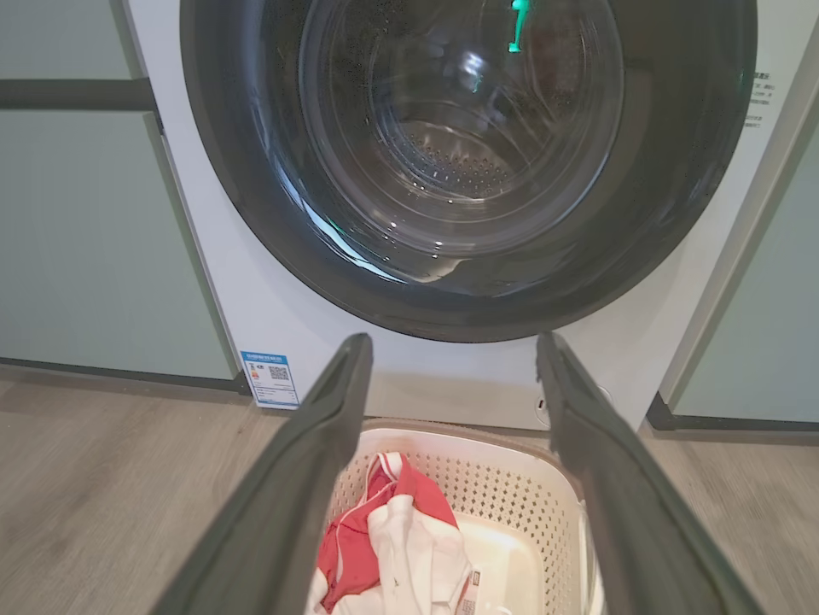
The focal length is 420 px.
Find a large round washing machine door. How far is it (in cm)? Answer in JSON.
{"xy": [264, 213], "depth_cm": 43.9}
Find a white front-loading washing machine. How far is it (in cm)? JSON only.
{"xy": [247, 282], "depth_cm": 52.8}
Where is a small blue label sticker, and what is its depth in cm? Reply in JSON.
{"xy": [268, 379], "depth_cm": 63.0}
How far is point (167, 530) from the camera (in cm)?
53.6
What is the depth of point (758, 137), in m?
0.390
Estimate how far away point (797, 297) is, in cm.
49.7
